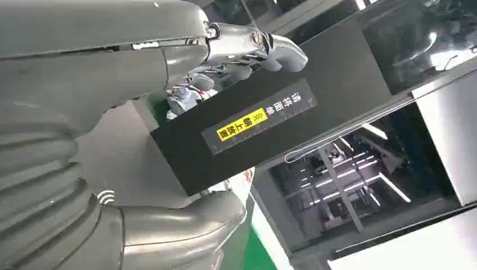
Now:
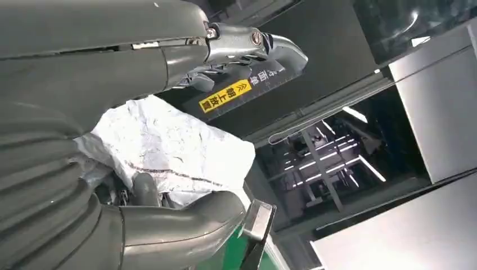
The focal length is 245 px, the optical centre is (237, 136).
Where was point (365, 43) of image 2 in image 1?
[379, 75]
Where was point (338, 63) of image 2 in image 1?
[352, 94]
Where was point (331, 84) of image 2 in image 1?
[346, 114]
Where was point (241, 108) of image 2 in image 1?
[257, 136]
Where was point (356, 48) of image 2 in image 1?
[370, 80]
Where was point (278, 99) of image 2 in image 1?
[294, 129]
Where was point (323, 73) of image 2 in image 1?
[338, 104]
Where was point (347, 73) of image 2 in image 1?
[362, 104]
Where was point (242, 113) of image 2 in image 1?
[258, 142]
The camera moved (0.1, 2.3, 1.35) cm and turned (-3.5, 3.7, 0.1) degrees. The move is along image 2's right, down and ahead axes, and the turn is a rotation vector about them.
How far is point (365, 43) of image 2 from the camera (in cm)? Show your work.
Same point in image 1: (379, 75)
Lens distortion: small
Corrected for the turn = (379, 75) rotated by (3.5, -3.7, -0.1) degrees = (361, 61)
Parallax in y = 61 - 43 = 18 px
Pixels from centre = 61 - 136 = -75 px
Depth = (focal length × move down - pixels from centre × move ahead) / parallax = (245 × 2.3 - (-75) × 1.35) / 18 = (563.5 - (-101.25)) / 18 = 664.75 / 18 = 36.9 cm
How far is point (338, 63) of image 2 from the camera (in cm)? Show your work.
Same point in image 1: (352, 94)
Lens distortion: small
Corrected for the turn = (352, 94) rotated by (3.5, -3.7, -0.1) degrees = (334, 80)
Parallax in y = 80 - 63 = 17 px
Pixels from centre = 80 - 136 = -56 px
Depth = (focal length × move down - pixels from centre × move ahead) / parallax = (245 × 2.3 - (-56) × 1.35) / 17 = (563.5 - (-75.6)) / 17 = 639.1 / 17 = 37.6 cm
